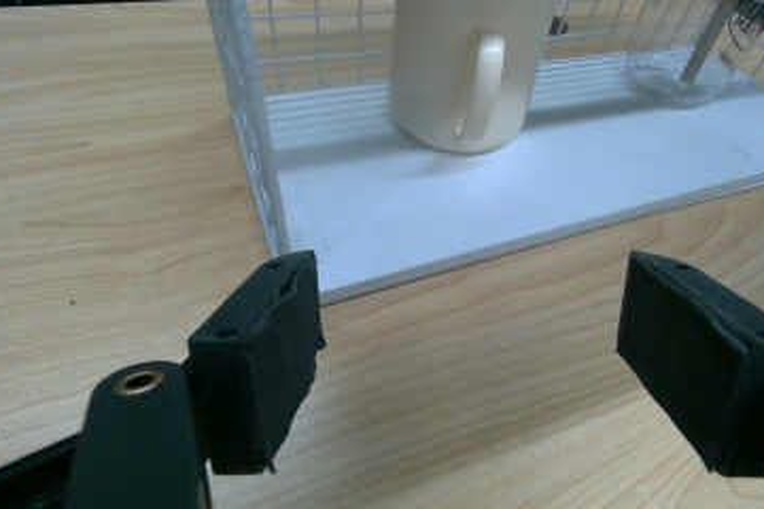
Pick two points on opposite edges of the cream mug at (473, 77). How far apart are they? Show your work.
Real span ≈ 7.7 cm
Endpoints: (391, 77), (535, 77)
Span in the image = 535 − 391 = 144 px
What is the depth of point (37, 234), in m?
0.217
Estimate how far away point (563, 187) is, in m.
0.260
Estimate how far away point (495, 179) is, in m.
0.257
